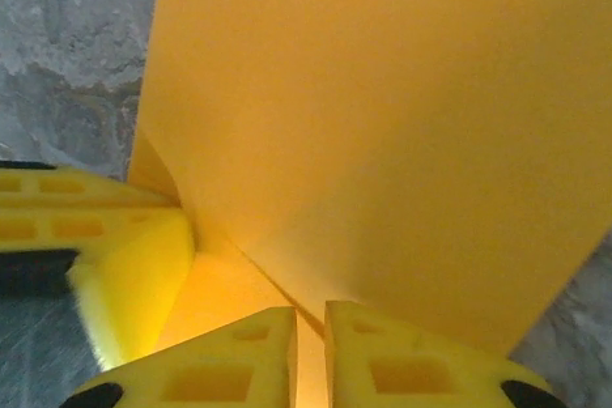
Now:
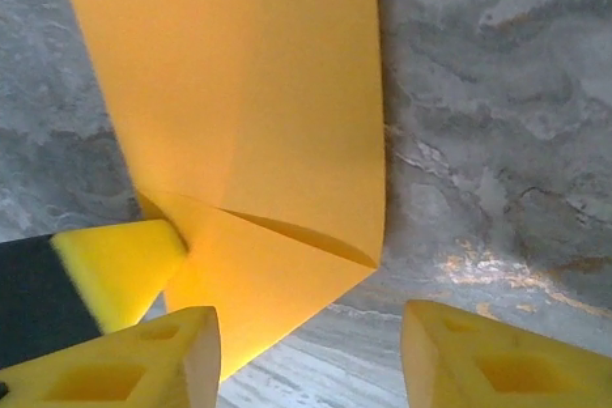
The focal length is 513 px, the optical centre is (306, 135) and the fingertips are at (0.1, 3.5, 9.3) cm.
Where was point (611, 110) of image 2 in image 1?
out of view
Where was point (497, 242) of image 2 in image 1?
[605, 406]
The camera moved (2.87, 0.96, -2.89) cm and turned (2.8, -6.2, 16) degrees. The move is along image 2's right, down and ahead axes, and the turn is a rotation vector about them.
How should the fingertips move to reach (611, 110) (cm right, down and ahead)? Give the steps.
Same point in image 1: out of view, so can't triangulate
Depth by eye ≈ 8.3 cm
Right of the camera = (x - centre x) * depth / focal length = (611 - 306) * 8.3 / 513 = 4.9 cm
Down from the camera = (y - centre y) * depth / focal length = (110 - 135) * 8.3 / 513 = -0.4 cm
Offset = (right, down, depth) - fingertips = (4.9, -0.4, 8.3) - (0.1, 3.5, 9.3) = (4.8, -3.9, -1.0) cm
If I closed now, would that point be between the fingertips? no
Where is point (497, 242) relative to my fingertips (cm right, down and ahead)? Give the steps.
Same point in image 1: (605, 406)
Lens distortion: small
With the camera's turn undone = (605, 406) rotated by (-2.8, 6.2, -16) degrees = (769, 350)
Parallax in x = 769 - 497 = 272 px
Pixels from centre = 769 - 306 = 463 px
Depth = (focal length * move right - pixels from centre * move ahead) / parallax = (513 * 2.87 - 463 * (-2.89)) / 272 = (1472.31 - (-1338.07)) / 272 = 2810.38 / 272 = 10.3 cm
Right of the camera = (x - centre x) * depth / focal length = (497 - 306) * 10.3 / 513 = 3.8 cm
Down from the camera = (y - centre y) * depth / focal length = (242 - 135) * 10.3 / 513 = 2.1 cm
Offset = (right, down, depth) - fingertips = (3.8, 2.1, 10.3) - (0.1, 3.5, 9.3) = (3.7, -1.4, 1.0) cm
If I closed now, would that point be between the fingertips? maybe
